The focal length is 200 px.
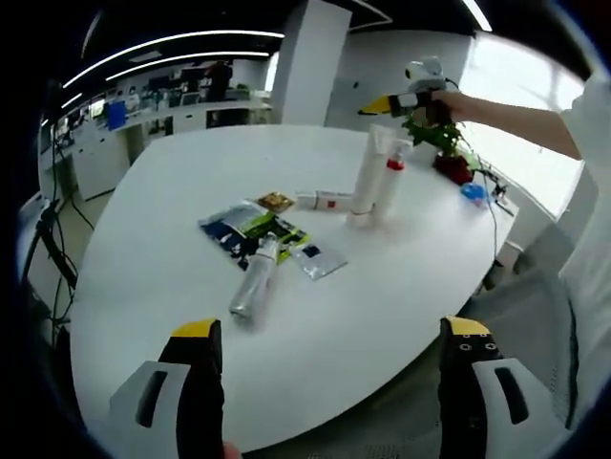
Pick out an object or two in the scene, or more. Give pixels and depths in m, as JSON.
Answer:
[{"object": "silver cylindrical bottle", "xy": [254, 281], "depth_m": 0.206}]

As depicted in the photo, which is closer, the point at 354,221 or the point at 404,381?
the point at 404,381

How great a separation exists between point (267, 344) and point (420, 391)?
0.183 meters

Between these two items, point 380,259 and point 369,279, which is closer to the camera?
point 369,279

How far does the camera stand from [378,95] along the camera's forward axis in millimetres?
2381

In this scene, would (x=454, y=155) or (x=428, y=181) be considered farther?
(x=454, y=155)

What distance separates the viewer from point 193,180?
401 mm

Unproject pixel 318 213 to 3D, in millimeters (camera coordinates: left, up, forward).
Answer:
(12, 42, 383)

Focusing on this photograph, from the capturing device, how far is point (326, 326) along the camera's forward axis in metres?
0.214

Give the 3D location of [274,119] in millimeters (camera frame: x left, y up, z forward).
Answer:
(722, 1674, 2504)

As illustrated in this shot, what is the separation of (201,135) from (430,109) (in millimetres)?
896

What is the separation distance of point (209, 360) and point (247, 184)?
41.5 centimetres

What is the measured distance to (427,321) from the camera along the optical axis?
237mm

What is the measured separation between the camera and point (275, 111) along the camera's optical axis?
2.435m

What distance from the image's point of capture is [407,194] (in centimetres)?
55.7

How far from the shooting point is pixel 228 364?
155mm

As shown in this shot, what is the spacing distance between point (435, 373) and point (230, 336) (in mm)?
245

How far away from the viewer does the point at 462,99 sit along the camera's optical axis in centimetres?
23.9
